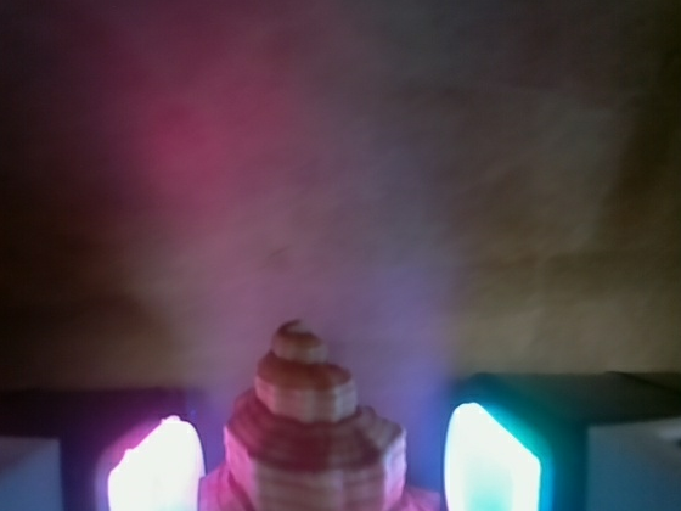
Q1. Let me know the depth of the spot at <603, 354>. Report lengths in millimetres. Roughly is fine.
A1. The spot at <603, 354> is at a depth of 74 mm.

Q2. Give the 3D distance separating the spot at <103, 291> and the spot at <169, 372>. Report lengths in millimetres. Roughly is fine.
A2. The Euclidean distance from the spot at <103, 291> to the spot at <169, 372> measures 19 mm.

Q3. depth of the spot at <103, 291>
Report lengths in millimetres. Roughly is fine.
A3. Looking through the camera, the spot at <103, 291> is about 67 mm away.

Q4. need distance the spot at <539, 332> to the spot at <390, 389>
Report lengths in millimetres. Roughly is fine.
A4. The 3D distance between the spot at <539, 332> and the spot at <390, 389> comes to 29 mm.

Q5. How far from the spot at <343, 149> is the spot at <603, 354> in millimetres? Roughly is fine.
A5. The spot at <343, 149> lies at a distance from the spot at <603, 354> of about 60 mm.

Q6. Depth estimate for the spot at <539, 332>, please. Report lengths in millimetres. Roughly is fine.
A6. The spot at <539, 332> is at a depth of 74 mm.

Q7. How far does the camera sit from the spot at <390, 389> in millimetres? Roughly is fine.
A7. The spot at <390, 389> sits 72 mm from the camera.

